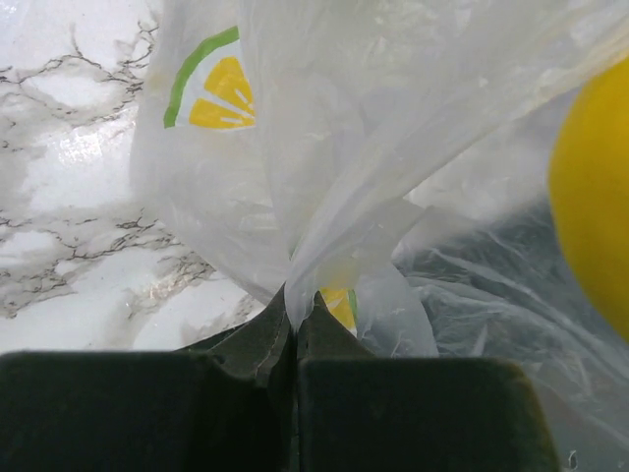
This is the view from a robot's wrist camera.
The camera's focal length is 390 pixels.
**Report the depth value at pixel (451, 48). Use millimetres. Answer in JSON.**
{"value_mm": 263}

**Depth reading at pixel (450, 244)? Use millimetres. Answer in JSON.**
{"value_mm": 317}

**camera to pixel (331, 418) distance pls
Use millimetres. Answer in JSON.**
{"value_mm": 30}

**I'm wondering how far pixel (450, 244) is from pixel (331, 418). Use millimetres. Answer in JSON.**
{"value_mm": 308}

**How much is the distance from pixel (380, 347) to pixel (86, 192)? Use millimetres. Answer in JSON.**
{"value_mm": 237}

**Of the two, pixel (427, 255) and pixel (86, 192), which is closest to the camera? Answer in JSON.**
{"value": "pixel (86, 192)"}

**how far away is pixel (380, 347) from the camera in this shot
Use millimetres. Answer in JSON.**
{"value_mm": 295}

